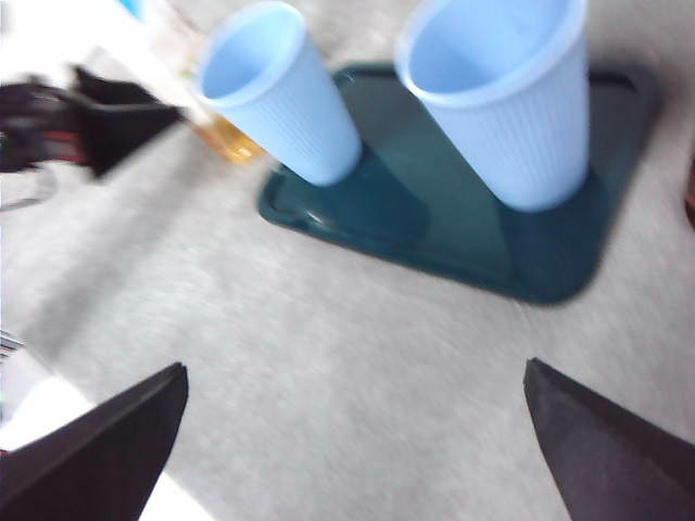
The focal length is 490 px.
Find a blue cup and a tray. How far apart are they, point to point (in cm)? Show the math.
Blue cup: at (266, 105), depth ~ 30.8 cm
Tray: at (414, 206), depth ~ 33.7 cm
Gap in the image plane ~ 11.4 cm
Depth gap = 33.7 - 30.8 = 2.9 cm
Straight-line distance = sqrt(gap in the image plane**2 + depth gap**2) = sqrt(11.4**2 + 2.9**2) = 11.8 cm
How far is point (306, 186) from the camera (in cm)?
39.9
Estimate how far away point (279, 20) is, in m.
0.328
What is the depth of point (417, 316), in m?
0.300
